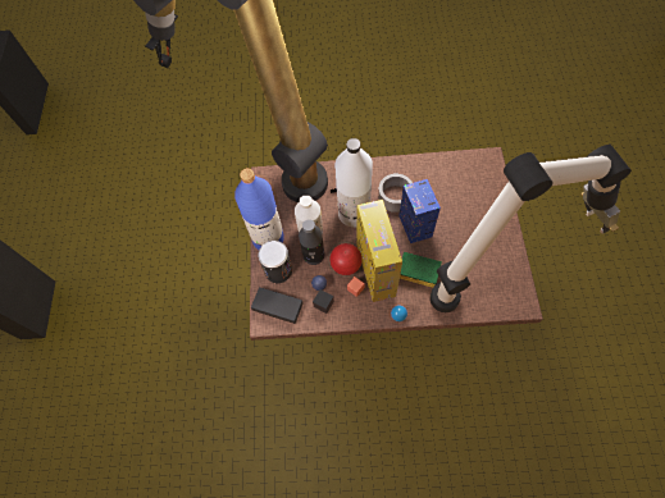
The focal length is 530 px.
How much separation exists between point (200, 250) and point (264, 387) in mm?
680

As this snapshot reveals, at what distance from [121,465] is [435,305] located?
138.9cm

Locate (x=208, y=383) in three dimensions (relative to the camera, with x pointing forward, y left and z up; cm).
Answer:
(207.1, 49.0, -53.1)

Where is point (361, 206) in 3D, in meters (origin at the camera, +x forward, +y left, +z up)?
(1.229, -0.067, 0.097)

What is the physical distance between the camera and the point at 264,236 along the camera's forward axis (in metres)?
1.34

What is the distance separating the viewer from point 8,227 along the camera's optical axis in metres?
2.43

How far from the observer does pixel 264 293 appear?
4.433 ft

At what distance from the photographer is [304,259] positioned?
140.8 cm

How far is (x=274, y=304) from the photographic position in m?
1.34

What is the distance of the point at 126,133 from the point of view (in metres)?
2.64

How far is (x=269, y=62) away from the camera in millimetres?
1091

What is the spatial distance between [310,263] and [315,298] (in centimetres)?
11.6

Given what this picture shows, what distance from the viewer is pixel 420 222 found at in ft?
4.35

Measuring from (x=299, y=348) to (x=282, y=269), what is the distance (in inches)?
34.28

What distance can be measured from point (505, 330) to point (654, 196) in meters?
0.92

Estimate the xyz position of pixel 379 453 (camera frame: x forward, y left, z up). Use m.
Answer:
(1.936, -0.171, -0.745)

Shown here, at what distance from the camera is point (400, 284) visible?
137.4cm
